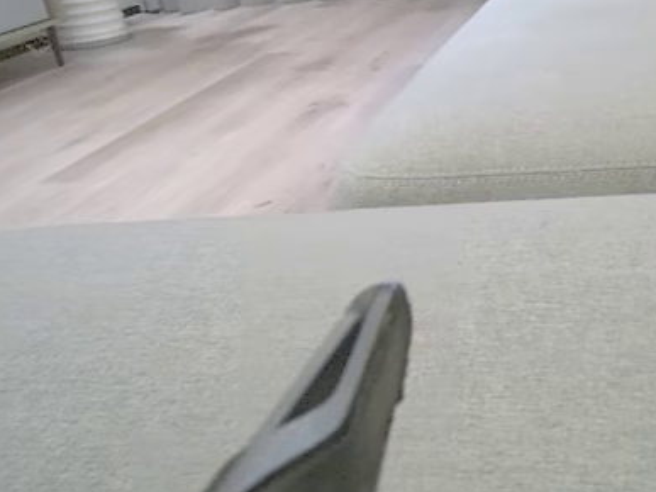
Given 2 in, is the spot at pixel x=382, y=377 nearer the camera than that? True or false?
False.
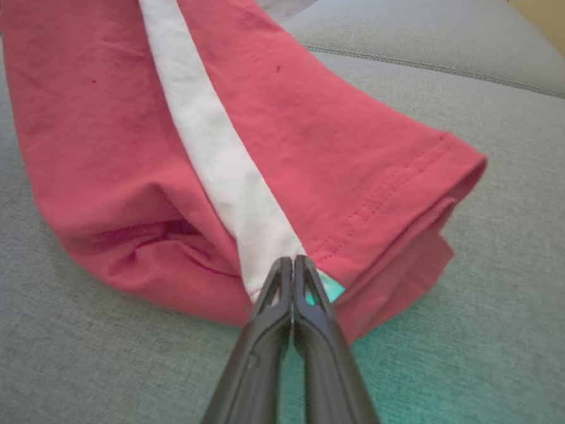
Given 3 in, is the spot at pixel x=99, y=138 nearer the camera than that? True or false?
False.
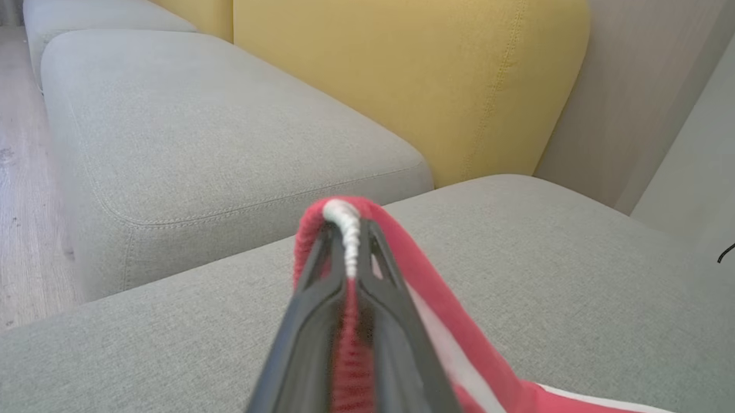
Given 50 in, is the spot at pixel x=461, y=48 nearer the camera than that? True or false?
True.
